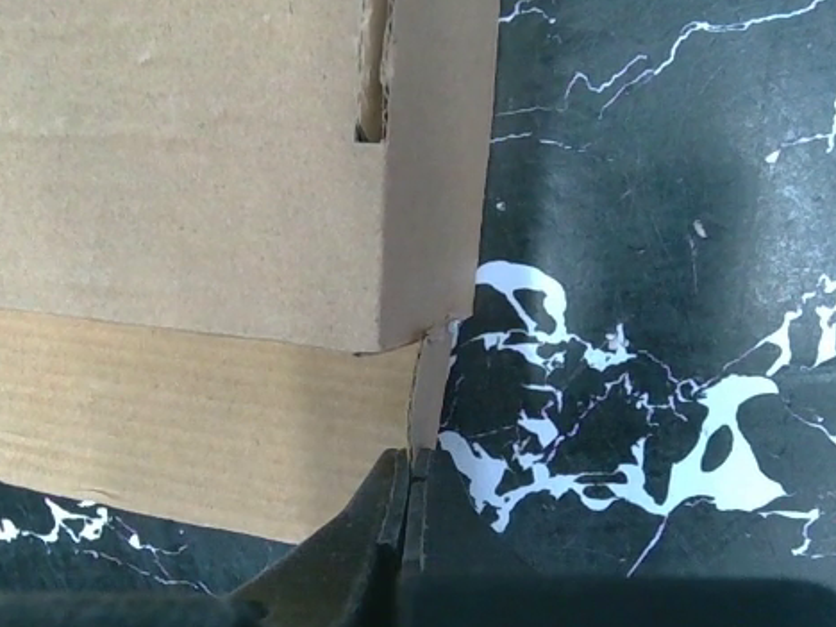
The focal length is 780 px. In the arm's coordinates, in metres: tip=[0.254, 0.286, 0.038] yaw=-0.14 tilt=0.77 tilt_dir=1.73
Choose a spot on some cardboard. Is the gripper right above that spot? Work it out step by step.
Cardboard: pixel (97, 161)
Where the gripper would land: (442, 441)
Offset right in the image ≈ -0.041 m
Offset up in the image ≈ 0.055 m
Image right, in the arm's axes = (cos(yaw), sin(yaw)) = (cos(-0.14), sin(-0.14)) = (0.990, -0.140)
Image up, in the arm's axes = (-sin(yaw), cos(yaw)) = (0.140, 0.990)
Move = offset right × image right + offset up × image up = -0.041 × (0.990, -0.140) + 0.055 × (0.140, 0.990) = (-0.033, 0.060) m
Goal = tip + move = (0.254, 0.286) + (-0.033, 0.060) = (0.221, 0.346) m
Length of the move = √((-0.033)² + 0.060²) = 0.068 m
Lined up (within 0.02 m)? 0.068 ≥ 0.02, so no
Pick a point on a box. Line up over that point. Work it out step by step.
Box: pixel (86, 263)
Where the gripper would land: (442, 441)
Offset right in the image ≈ -0.045 m
Offset up in the image ≈ 0.039 m
Image right, in the arm's axes = (cos(yaw), sin(yaw)) = (cos(-0.14), sin(-0.14)) = (0.990, -0.140)
Image up, in the arm's axes = (-sin(yaw), cos(yaw)) = (0.140, 0.990)
Move = offset right × image right + offset up × image up = -0.045 × (0.990, -0.140) + 0.039 × (0.140, 0.990) = (-0.039, 0.045) m
Goal = tip + move = (0.254, 0.286) + (-0.039, 0.045) = (0.215, 0.331) m
Length of the move = √((-0.039)² + 0.045²) = 0.060 m
Lined up before moving (within 0.02 m)? 0.060 ≥ 0.02, so no
